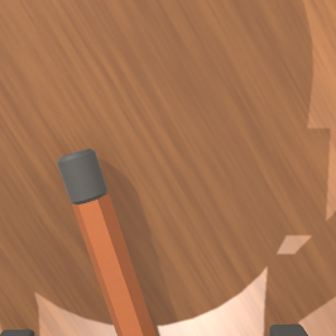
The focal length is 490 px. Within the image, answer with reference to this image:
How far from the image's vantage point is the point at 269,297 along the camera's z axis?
0.142 meters

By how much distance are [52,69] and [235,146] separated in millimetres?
54

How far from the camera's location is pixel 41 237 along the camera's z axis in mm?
138

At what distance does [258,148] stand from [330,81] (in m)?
0.026

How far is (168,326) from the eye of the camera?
0.469ft

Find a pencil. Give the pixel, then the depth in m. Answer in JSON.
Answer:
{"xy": [120, 286], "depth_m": 0.130}

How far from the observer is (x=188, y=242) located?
0.457 feet

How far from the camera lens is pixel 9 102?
0.133 metres

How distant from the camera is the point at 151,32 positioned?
131mm

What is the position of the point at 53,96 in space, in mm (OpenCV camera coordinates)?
(-31, -19, 133)

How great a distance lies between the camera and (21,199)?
5.39 inches

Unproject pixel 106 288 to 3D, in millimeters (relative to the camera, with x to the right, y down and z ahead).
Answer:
(-17, 33, 131)

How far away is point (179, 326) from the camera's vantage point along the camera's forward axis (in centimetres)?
14.3
